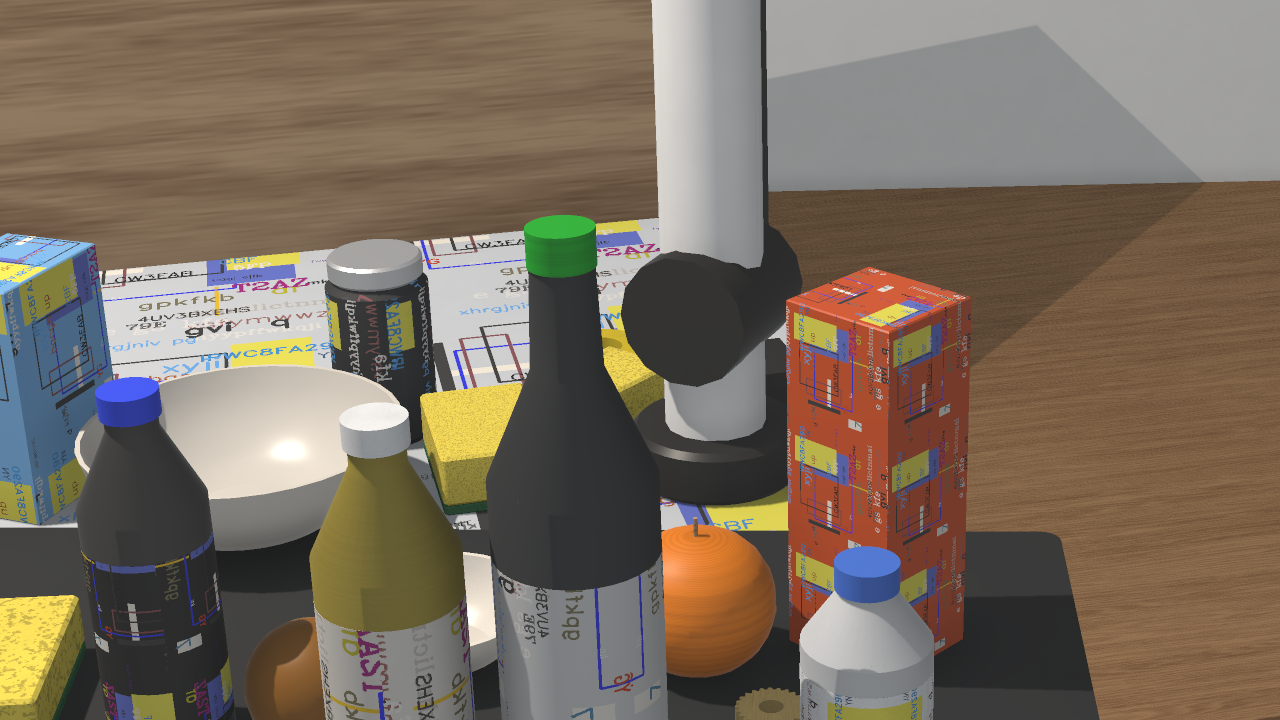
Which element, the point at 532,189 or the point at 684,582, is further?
the point at 532,189

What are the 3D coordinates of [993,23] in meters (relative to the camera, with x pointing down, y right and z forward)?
(-0.708, 0.744, 4.623)

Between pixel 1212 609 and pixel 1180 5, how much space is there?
192.8cm

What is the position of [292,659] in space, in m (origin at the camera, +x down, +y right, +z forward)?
(0.146, -0.169, 1.071)

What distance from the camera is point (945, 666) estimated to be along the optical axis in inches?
45.61

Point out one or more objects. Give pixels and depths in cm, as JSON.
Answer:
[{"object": "box", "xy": [879, 440], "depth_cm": 109.3}, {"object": "jar", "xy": [382, 319], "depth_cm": 139.5}]

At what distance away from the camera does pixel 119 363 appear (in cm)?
158.8

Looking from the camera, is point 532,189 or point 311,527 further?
point 532,189

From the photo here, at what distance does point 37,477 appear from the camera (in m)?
1.341

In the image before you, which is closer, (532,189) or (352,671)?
(352,671)

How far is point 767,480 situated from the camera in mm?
1342

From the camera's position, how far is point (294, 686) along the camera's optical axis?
1.067 m

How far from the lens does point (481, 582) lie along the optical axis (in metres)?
1.218

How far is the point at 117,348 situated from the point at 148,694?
0.586 metres

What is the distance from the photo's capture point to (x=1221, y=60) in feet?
15.207

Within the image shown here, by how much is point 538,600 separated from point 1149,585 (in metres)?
2.303

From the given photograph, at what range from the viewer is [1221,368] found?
12.488 ft

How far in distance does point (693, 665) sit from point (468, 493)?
0.261m
